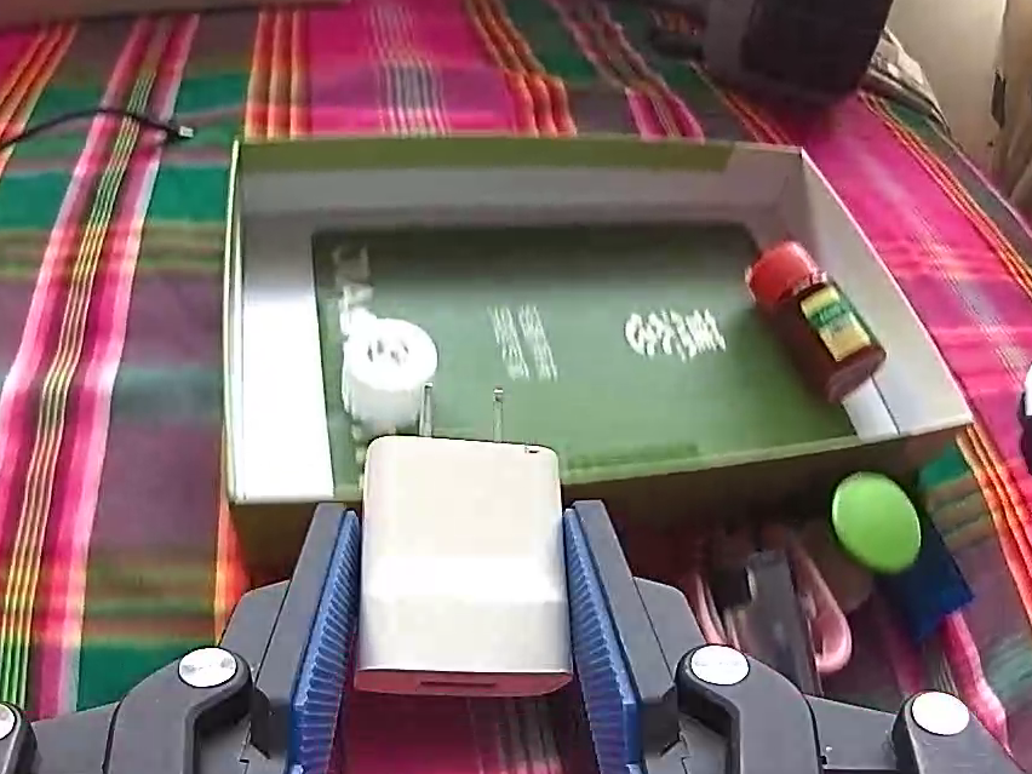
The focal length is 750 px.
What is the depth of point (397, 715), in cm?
16.6
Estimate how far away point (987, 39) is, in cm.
59.9
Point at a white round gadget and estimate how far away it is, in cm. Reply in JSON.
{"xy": [390, 359], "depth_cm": 21.4}
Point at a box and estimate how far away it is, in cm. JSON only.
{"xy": [712, 430], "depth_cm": 23.7}
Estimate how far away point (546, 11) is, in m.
0.458
